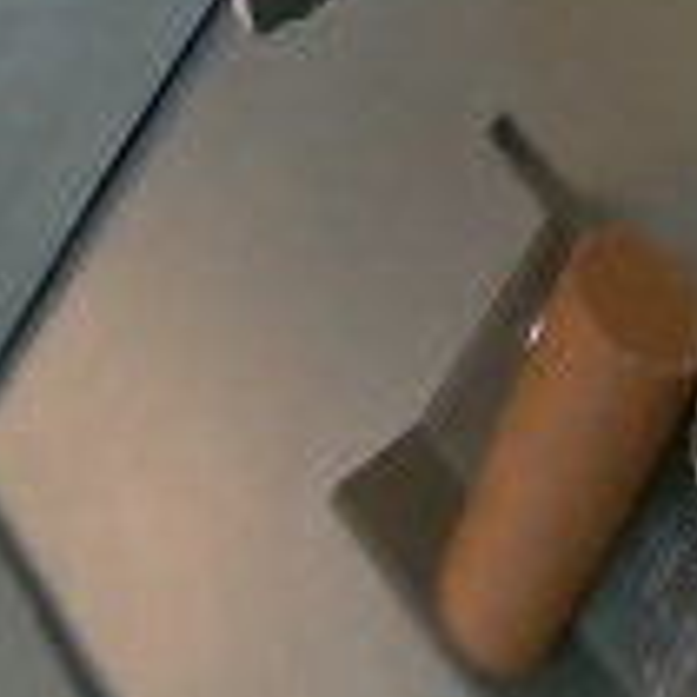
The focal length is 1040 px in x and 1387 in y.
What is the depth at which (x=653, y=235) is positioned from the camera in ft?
1.107

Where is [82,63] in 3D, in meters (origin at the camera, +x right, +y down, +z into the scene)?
(-0.103, -0.084, 0.417)

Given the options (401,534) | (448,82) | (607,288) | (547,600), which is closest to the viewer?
(607,288)

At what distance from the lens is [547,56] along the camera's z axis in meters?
0.361

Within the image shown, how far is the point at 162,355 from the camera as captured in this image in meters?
0.415

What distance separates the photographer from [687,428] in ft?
1.044

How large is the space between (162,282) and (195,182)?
0.106 ft

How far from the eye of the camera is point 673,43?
34.2 cm

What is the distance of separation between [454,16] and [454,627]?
16.9 centimetres

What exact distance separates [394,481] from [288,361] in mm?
68

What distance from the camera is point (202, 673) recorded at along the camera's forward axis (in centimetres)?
39.2

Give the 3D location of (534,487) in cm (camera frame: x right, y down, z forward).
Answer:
(5.0, 2.8, 27.1)

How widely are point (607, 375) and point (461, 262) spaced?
12.5cm

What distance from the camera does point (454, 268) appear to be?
14.44 inches

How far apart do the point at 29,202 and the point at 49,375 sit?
5.3 cm

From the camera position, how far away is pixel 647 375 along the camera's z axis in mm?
243

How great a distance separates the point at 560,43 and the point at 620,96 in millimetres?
27

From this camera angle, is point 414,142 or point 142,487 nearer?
point 414,142

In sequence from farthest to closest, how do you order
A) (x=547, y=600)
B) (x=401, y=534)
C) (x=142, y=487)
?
1. (x=142, y=487)
2. (x=401, y=534)
3. (x=547, y=600)

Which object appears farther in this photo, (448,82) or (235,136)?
(235,136)

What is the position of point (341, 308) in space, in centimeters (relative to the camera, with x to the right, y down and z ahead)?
(-0.2, -1.1, 38.4)

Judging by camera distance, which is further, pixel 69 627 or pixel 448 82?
pixel 69 627

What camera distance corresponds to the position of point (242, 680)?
38.4 cm
